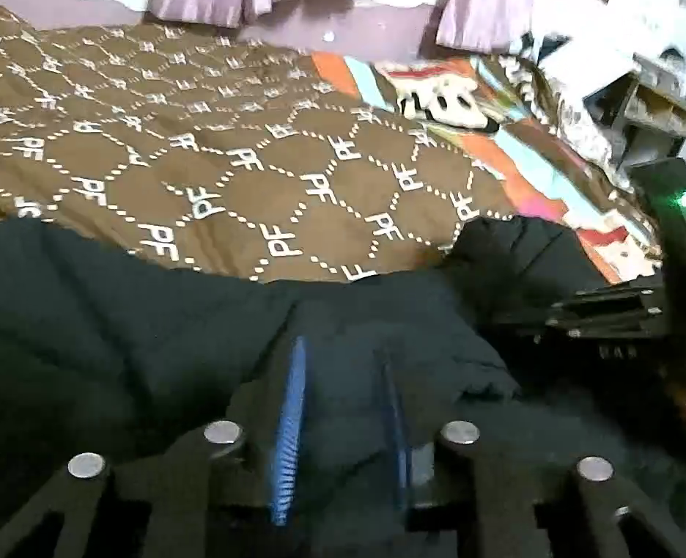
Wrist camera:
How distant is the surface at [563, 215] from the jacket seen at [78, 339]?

about 73.4 cm

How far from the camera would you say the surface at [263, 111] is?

about 50.2 cm

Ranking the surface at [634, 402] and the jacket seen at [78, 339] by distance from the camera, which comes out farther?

the surface at [634, 402]

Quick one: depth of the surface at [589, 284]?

about 34.7 cm

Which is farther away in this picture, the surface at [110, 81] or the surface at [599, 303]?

the surface at [110, 81]

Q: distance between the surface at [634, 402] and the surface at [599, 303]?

about 7.3 cm

